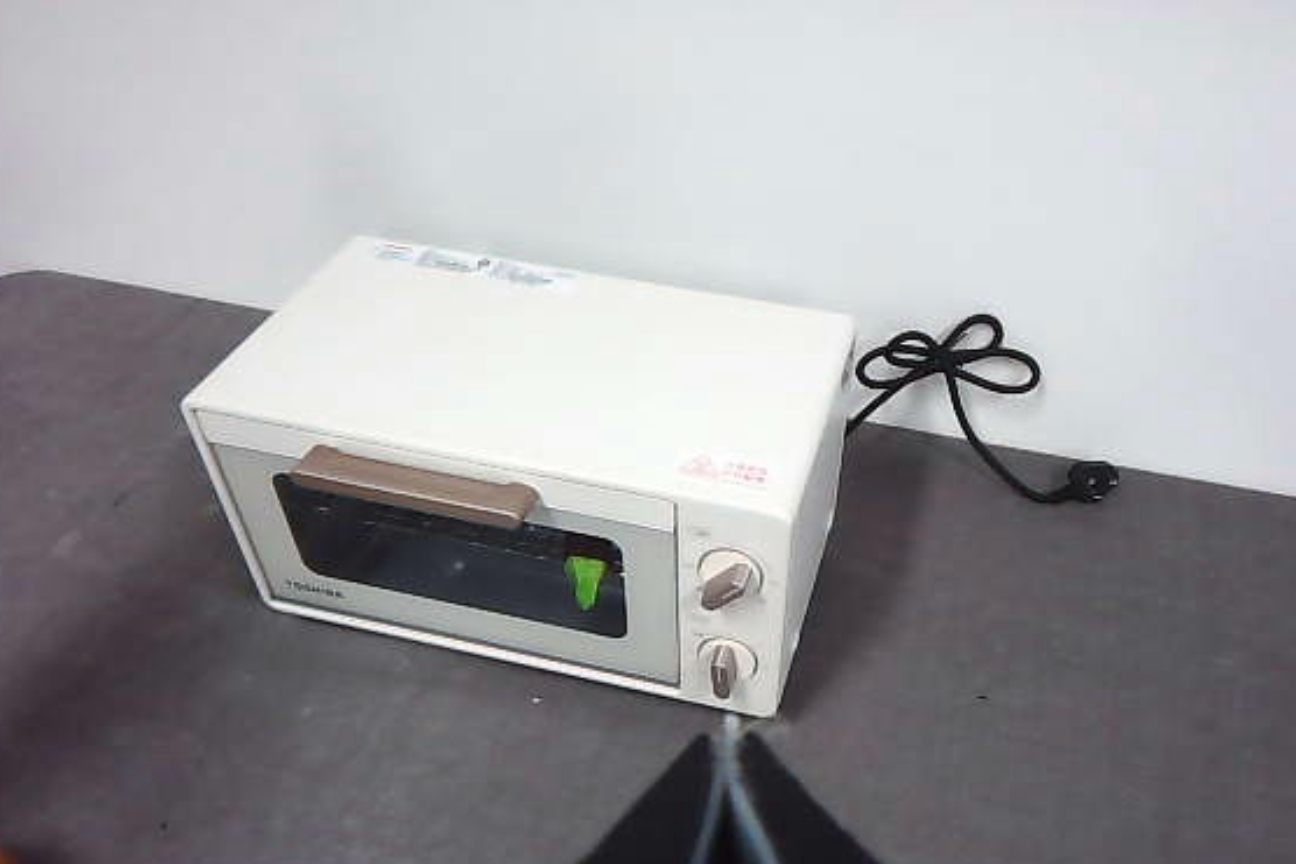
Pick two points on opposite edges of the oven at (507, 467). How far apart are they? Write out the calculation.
Physical span ~ 26.9 cm
Edge pixels: (475, 653), (542, 265)
Span in pixels = sqrt((542 - 475)**2 + (653 - 265)**2) = 394 px
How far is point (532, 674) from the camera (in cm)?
72.5
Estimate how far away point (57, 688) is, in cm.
69.8
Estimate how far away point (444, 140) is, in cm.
87.9
